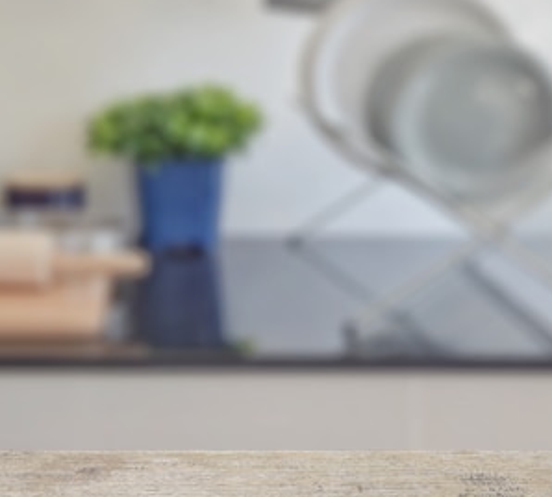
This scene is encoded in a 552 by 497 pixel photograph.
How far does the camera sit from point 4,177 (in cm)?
178

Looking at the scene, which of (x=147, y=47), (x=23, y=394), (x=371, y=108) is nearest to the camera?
(x=23, y=394)

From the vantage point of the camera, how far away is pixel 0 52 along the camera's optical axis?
1.75 m

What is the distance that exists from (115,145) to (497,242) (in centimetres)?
51

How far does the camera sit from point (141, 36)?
5.82ft

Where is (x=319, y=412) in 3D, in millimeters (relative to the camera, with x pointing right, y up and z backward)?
(42, -160, -1255)

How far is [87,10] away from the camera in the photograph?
5.77 ft

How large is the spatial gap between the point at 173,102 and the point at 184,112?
2cm

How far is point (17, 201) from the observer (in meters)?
1.64

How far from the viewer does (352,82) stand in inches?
60.3

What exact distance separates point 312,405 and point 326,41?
48 centimetres

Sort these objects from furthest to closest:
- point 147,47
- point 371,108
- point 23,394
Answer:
point 147,47 → point 371,108 → point 23,394

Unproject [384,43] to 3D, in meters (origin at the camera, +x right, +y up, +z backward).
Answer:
(0.13, 0.25, -1.54)

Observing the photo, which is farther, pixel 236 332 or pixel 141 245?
pixel 141 245

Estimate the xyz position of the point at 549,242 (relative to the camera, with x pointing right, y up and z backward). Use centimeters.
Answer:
(39, 1, -184)

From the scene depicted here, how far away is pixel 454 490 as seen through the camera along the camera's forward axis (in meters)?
0.39

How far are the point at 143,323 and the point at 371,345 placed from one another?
0.24 metres

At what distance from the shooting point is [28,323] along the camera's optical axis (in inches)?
49.8

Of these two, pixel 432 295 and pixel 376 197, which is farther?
pixel 376 197

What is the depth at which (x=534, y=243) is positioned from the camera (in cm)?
183

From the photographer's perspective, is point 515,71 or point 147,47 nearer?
point 515,71

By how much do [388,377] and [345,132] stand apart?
336mm

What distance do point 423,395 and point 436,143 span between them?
300 mm
